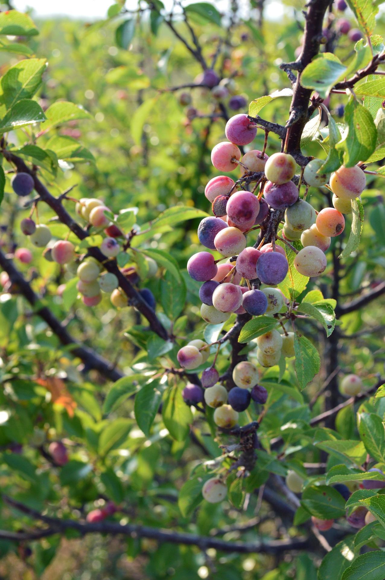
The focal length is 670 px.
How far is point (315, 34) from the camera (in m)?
0.377
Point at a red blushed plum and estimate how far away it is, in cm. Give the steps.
Position in the image: (242, 209)
Edge pixels: (238, 227), (246, 191)
Size in the image = √((246 - 238)² + (227 - 191)²) = 37 px
True size ≈ 2.2 cm
Depth = focal length × true size / size in the image = 670 × 2.2 / 37 = 39.8 cm
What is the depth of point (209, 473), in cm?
58.2
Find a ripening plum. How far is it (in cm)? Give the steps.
Position in the image: (348, 182)
Edge pixels: (330, 187), (365, 177)
Size in the image = √((365 - 330)² + (187 - 177)²) = 36 px
True size ≈ 2.2 cm
Depth = focal length × true size / size in the image = 670 × 2.2 / 36 = 40.9 cm
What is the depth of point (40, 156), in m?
0.544
